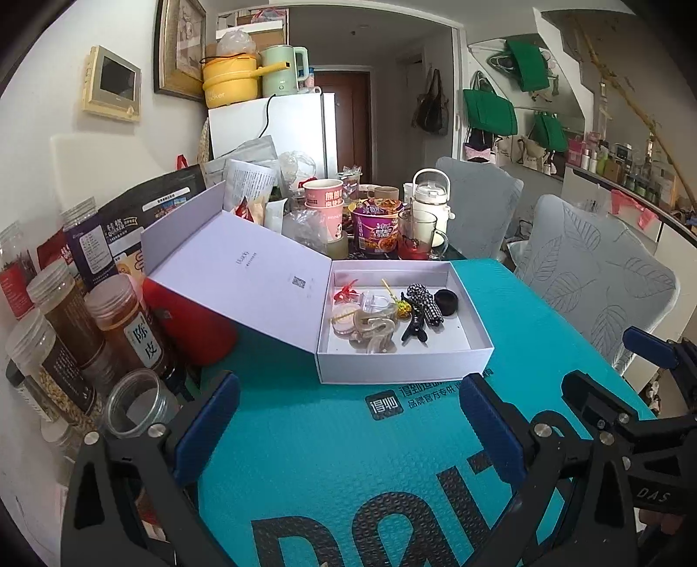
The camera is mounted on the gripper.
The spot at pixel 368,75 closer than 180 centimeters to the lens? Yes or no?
no

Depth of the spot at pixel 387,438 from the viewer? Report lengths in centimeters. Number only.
26.9

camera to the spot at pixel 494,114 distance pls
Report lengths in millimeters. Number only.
1369

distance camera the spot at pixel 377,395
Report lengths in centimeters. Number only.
31.9

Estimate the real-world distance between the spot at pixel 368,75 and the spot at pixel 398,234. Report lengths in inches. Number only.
149.6

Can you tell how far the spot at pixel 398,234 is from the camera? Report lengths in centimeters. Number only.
57.4

